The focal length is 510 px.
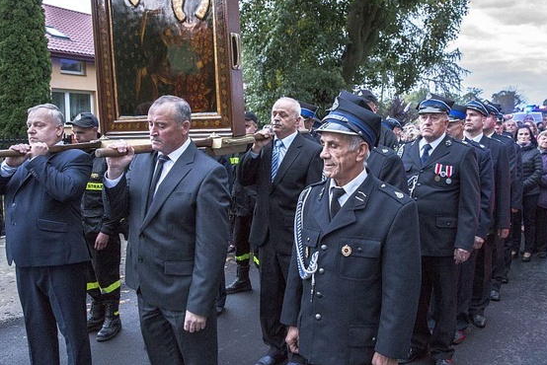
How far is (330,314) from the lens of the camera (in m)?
2.45

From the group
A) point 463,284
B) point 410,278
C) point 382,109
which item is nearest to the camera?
point 410,278

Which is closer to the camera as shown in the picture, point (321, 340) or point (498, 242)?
point (321, 340)

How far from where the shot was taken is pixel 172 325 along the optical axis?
3.06 m

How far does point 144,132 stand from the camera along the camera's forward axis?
141 inches

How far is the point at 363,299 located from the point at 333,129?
83cm

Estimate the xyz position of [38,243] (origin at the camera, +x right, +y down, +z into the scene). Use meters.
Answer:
(-1.59, 0.41, 3.59)

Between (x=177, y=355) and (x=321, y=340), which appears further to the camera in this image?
(x=177, y=355)

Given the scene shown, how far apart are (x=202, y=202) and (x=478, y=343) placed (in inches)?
128

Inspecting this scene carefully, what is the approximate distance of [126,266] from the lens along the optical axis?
3.36 metres

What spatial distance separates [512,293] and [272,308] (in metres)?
3.55

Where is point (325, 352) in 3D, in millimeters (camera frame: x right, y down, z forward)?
(247, 803, 2425)

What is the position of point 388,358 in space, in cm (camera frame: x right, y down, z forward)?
(53, 80, 233)

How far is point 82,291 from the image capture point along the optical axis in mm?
3789

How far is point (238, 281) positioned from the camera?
646cm

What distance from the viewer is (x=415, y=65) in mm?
15522

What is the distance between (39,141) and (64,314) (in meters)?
1.21

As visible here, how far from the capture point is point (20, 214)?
143 inches

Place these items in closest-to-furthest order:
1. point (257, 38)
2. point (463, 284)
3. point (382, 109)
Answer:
point (463, 284) → point (257, 38) → point (382, 109)

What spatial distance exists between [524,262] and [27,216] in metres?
6.99

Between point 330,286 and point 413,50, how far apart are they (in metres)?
14.4

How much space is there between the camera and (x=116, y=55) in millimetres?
3662
